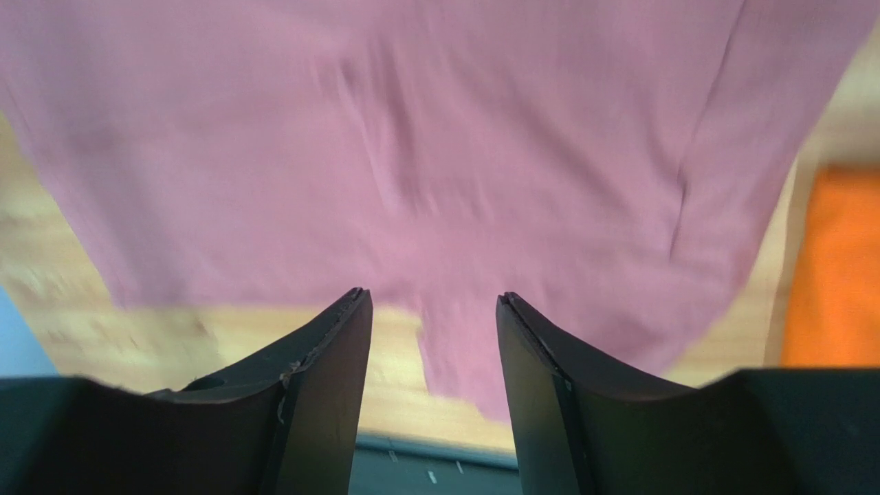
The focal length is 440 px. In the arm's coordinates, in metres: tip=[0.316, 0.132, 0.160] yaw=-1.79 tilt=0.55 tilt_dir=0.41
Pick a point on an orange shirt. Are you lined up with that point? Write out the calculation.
Orange shirt: pixel (837, 268)
Spot straight below the gripper: (516, 176)
Offset right in the image ≈ 0.159 m
Offset up in the image ≈ -0.021 m
Image right, in the arm's axes = (cos(yaw), sin(yaw)) = (cos(-1.79), sin(-1.79)) = (-0.217, -0.976)
Image up, in the arm's axes = (-sin(yaw), cos(yaw)) = (0.976, -0.217)
Move = offset right · image right + offset up · image up = 0.159 · (-0.217, -0.976) + (-0.021) · (0.976, -0.217) = (-0.055, -0.151) m
New position = tip + move = (0.316, 0.132) + (-0.055, -0.151) = (0.261, -0.019) m
Distance to move = √((-0.055)² + (-0.151)²) = 0.161 m
Lined up (within 0.02 m)? 0.161 ≥ 0.02, so no
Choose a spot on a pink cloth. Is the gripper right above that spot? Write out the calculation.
Pink cloth: pixel (414, 155)
Spot straight below the gripper: (516, 176)
Offset right in the image ≈ -0.067 m
Offset up in the image ≈ 0.009 m
Image right, in the arm's axes = (cos(yaw), sin(yaw)) = (cos(-1.79), sin(-1.79)) = (-0.217, -0.976)
Image up, in the arm's axes = (-sin(yaw), cos(yaw)) = (0.976, -0.217)
Move = offset right · image right + offset up · image up = -0.067 · (-0.217, -0.976) + 0.009 · (0.976, -0.217) = (0.023, 0.063) m
New position = tip + move = (0.316, 0.132) + (0.023, 0.063) = (0.339, 0.195) m
Distance to move = √(0.023² + 0.063²) = 0.067 m
Lined up (within 0.02 m)? 0.067 ≥ 0.02, so no
